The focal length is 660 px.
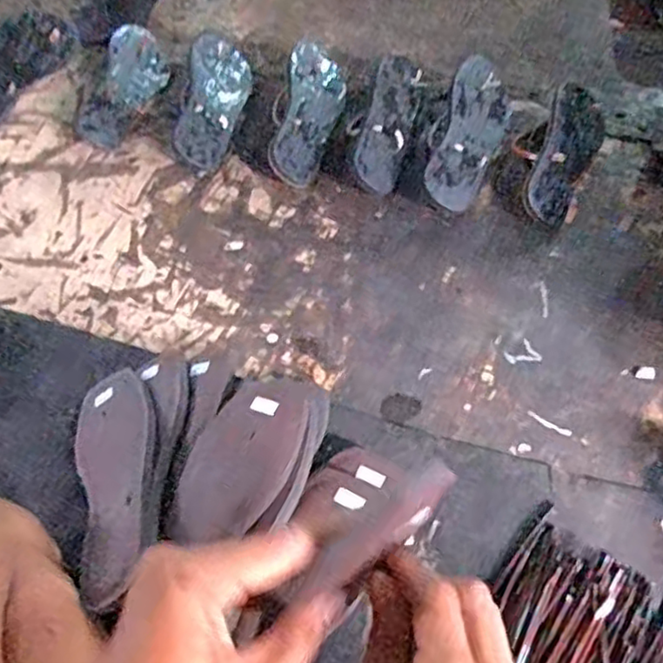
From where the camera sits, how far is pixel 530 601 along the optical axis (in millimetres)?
528

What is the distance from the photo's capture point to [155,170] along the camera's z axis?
88.2cm

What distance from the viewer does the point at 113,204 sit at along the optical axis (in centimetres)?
85.3

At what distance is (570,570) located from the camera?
539mm

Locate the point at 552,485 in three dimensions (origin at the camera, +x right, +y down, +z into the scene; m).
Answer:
(0.201, 0.140, 0.596)

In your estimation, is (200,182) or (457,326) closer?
(457,326)

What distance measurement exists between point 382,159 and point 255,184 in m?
0.170

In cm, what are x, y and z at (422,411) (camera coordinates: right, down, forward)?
(9.3, 8.2, 66.8)

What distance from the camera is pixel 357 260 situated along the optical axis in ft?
2.572

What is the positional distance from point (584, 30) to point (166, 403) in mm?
875

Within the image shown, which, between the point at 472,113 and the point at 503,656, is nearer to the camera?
the point at 503,656

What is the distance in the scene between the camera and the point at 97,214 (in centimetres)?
84.8

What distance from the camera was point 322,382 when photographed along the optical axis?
691 mm

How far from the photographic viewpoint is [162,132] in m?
0.898

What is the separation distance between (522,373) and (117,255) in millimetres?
503

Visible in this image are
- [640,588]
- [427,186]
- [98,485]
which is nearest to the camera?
[640,588]

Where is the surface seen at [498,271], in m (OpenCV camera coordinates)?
(0.193, -0.069, 0.753)

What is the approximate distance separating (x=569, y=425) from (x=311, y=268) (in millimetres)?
338

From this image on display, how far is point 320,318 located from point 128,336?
0.722 ft

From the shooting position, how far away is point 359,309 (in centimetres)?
74.2

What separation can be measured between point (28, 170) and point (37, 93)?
0.147 m

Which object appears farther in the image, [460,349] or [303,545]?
[460,349]

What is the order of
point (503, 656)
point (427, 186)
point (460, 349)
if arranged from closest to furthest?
point (503, 656) → point (460, 349) → point (427, 186)
